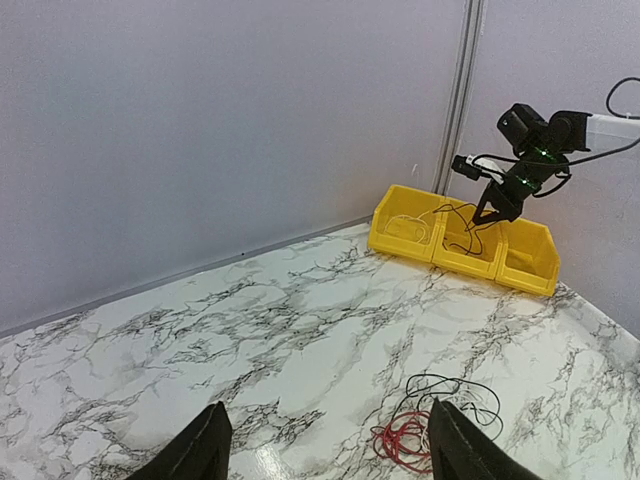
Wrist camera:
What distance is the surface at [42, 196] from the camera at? I'd estimate 36.1 centimetres.
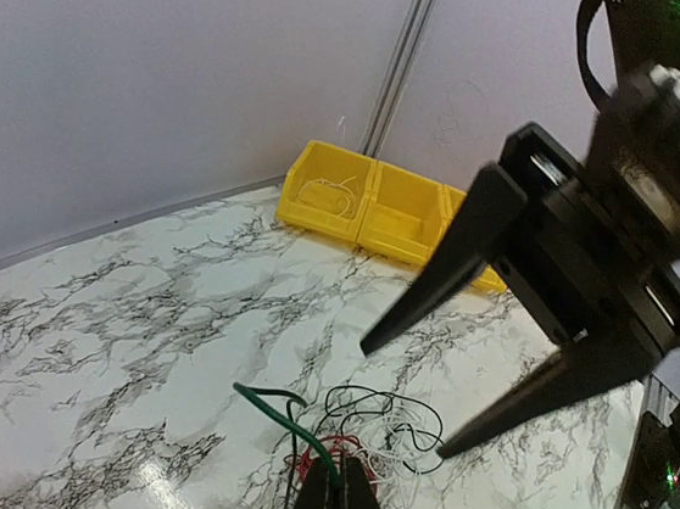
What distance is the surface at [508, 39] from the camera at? I'd estimate 61.3 centimetres.
